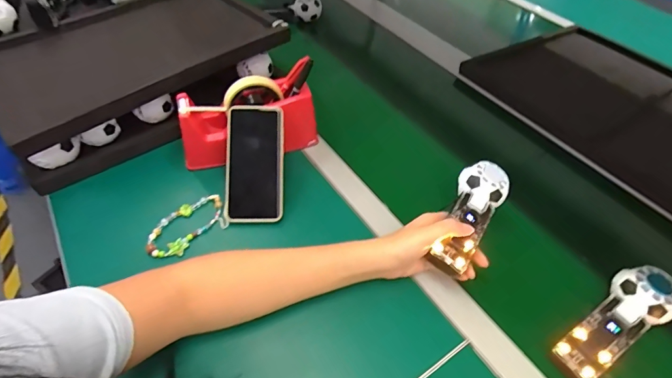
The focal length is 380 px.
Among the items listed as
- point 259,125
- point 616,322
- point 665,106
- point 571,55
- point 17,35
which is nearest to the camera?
point 616,322

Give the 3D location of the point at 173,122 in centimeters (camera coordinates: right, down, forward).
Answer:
(-26.3, -10.7, 61.4)

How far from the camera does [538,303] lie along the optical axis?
0.554 meters

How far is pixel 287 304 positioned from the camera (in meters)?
0.429

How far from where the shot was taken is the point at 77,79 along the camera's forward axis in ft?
2.345

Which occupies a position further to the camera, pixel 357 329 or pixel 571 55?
pixel 571 55

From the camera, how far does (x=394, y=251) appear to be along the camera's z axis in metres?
0.429

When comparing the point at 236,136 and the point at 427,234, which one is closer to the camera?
the point at 427,234

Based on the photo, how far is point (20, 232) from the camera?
1516 millimetres

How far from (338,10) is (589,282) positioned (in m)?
1.221

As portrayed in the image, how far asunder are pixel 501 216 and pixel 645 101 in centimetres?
47.5

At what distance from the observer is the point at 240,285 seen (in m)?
0.400

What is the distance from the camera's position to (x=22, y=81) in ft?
2.129

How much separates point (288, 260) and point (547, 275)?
394mm

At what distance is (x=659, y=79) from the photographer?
0.811 m

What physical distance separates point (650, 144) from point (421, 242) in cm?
60.2

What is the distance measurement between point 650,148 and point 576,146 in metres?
0.119

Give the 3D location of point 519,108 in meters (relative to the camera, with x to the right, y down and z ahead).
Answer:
(0.394, -0.173, 0.806)

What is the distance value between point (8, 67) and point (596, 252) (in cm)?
97.5

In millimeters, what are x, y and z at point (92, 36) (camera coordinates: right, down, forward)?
(-432, -271, 673)

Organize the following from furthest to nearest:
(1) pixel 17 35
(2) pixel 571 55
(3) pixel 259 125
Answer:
(2) pixel 571 55 > (1) pixel 17 35 > (3) pixel 259 125

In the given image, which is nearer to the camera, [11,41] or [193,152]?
[193,152]

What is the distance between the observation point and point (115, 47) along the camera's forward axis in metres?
0.707
